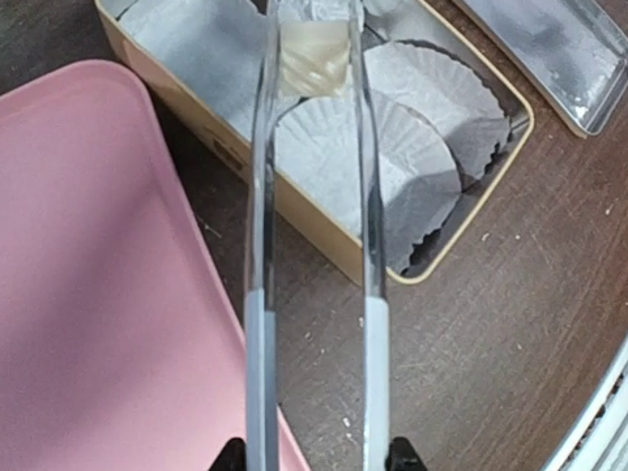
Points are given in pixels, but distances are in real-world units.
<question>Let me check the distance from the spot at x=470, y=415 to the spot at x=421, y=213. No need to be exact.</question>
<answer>11 centimeters</answer>
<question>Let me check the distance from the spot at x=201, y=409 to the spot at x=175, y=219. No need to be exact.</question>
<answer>9 centimeters</answer>
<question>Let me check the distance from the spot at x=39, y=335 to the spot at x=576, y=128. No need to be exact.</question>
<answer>34 centimeters</answer>
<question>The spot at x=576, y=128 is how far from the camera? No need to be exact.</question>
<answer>25 centimeters</answer>
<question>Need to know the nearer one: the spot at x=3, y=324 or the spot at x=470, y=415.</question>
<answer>the spot at x=3, y=324</answer>
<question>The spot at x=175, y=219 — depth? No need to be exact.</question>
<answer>20 centimeters</answer>
